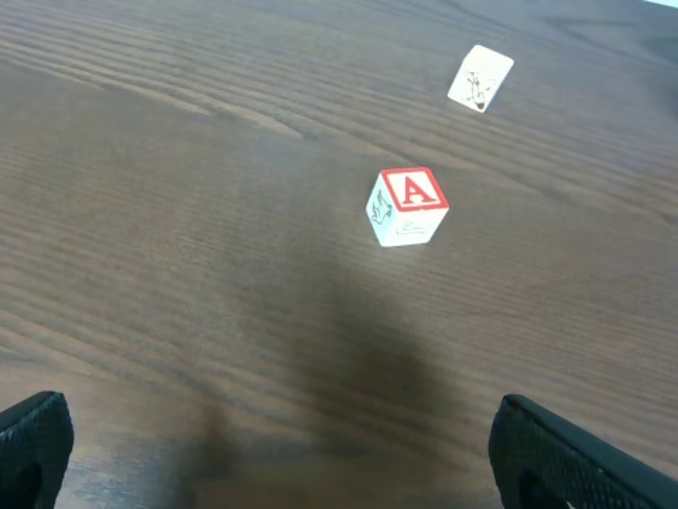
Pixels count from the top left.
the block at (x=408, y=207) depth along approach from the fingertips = 5.8 inches.
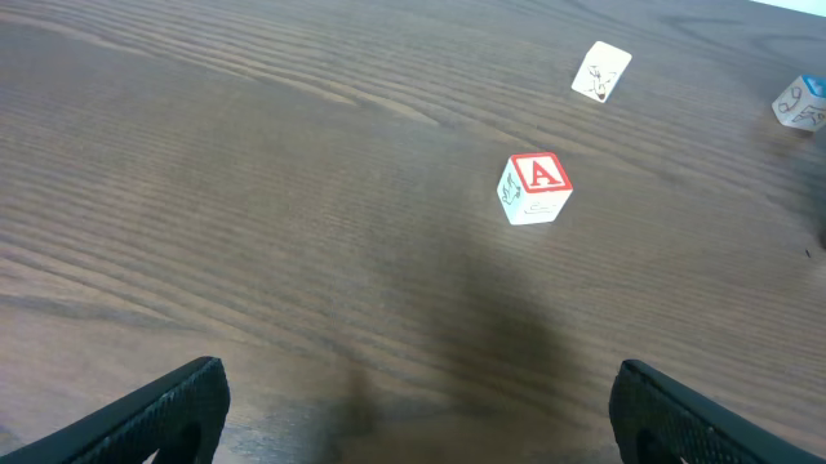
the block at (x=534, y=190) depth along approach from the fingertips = 5.8 inches.
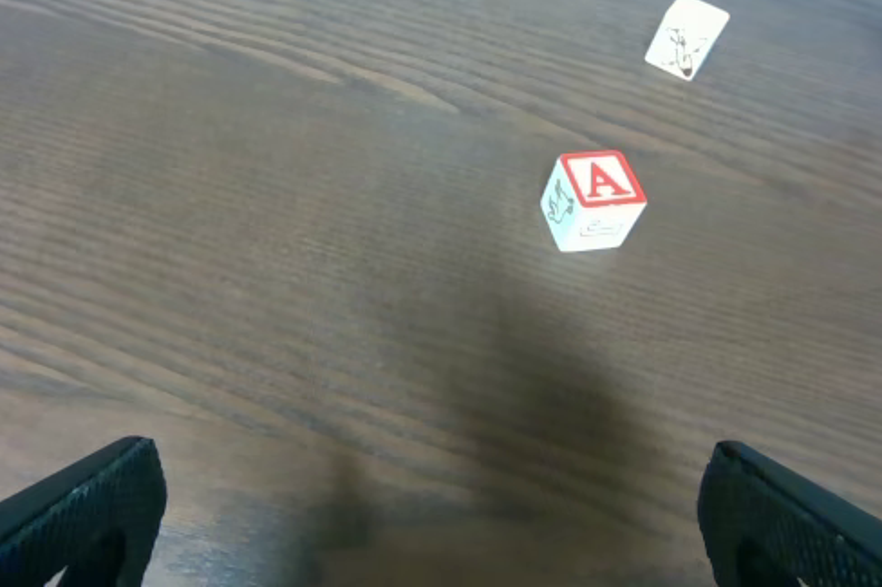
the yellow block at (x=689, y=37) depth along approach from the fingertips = 10.8 inches.
